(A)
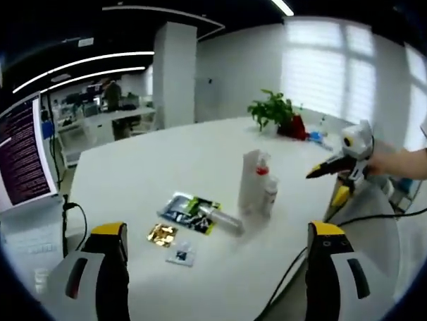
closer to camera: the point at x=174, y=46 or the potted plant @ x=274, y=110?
The potted plant @ x=274, y=110.
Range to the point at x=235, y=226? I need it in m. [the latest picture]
0.343 metres.
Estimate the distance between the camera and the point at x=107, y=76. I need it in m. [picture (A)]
4.248 metres.
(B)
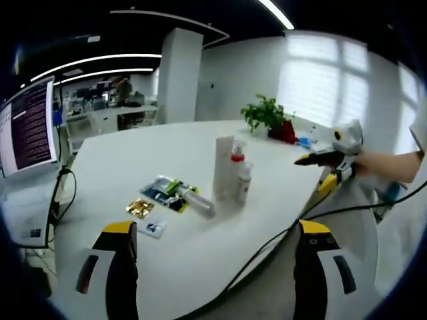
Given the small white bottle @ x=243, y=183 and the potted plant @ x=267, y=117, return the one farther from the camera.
The potted plant.
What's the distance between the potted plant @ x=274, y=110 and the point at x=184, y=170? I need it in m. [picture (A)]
0.783 metres.
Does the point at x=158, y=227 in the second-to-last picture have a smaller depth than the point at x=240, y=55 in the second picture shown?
Yes.
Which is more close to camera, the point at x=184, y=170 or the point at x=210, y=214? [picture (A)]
The point at x=210, y=214.
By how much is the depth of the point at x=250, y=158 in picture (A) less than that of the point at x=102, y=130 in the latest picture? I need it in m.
1.354 metres.
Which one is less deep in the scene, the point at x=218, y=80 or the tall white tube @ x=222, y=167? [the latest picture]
The tall white tube @ x=222, y=167.
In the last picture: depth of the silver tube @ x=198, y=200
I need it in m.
0.358 metres.
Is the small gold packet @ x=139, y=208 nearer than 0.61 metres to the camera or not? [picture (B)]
Yes.
